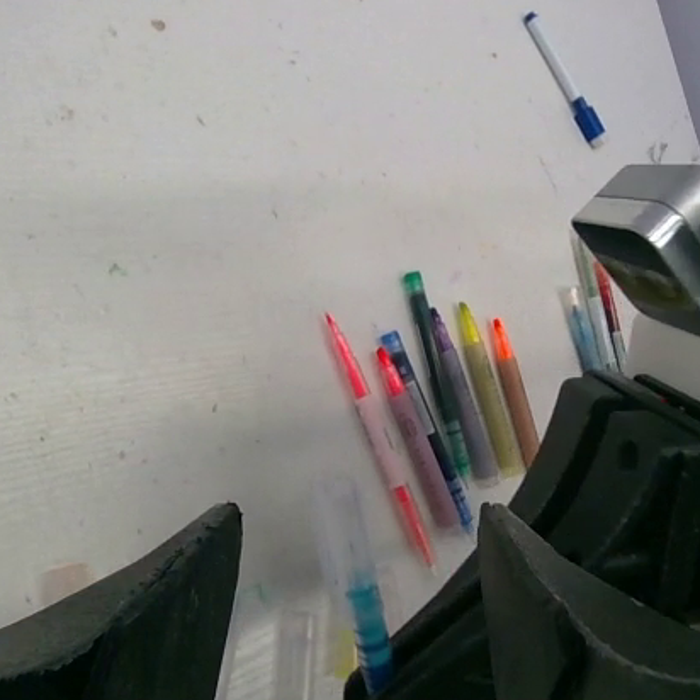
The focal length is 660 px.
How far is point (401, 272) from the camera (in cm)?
36.8
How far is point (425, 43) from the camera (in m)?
0.42
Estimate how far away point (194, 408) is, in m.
0.28
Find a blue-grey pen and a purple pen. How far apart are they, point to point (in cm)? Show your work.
Blue-grey pen: at (391, 340), depth ≈ 34.7 cm
Purple pen: at (485, 468), depth ≈ 37.0 cm
Offset in the image plane ≈ 8.6 cm
Depth offset = 37.0 - 34.7 = 2.3 cm
Total distance = √(offset in the image plane² + depth offset²) = √(8.6² + 2.3²) = 8.9 cm
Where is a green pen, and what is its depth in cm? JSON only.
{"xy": [413, 281], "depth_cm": 36.4}
